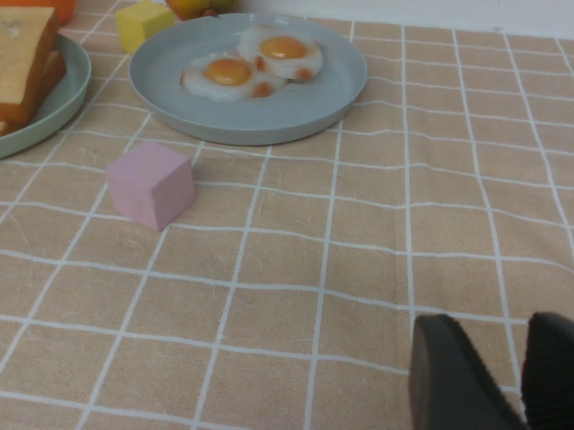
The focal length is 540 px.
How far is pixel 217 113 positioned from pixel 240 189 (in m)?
0.09

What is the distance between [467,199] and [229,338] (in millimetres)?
177

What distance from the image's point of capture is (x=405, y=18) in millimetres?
536

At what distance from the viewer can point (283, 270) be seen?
299mm

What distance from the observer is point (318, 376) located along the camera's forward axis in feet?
0.83

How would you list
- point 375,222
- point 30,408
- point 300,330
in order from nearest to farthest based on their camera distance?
1. point 30,408
2. point 300,330
3. point 375,222

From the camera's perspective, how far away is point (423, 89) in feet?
1.46

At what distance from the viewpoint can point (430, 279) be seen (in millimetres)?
297

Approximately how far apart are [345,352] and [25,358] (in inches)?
5.99

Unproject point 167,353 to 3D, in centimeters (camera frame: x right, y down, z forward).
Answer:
(-5.8, 6.7, 25.9)

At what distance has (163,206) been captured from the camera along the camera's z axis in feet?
1.02

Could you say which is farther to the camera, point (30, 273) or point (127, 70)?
point (127, 70)

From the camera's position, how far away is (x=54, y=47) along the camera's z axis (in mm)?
449

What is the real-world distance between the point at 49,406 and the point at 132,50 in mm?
328

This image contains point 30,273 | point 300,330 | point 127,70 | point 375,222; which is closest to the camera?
point 300,330

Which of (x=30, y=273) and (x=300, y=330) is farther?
(x=30, y=273)

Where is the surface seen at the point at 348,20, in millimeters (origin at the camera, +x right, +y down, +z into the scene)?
(61, -192, 542)

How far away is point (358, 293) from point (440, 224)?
76 mm

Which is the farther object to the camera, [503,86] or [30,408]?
[503,86]

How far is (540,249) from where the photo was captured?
0.32 meters

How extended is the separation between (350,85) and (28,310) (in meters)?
0.29

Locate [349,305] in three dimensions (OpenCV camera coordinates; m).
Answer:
(0.033, 0.047, 0.283)

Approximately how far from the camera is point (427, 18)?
21.02 inches
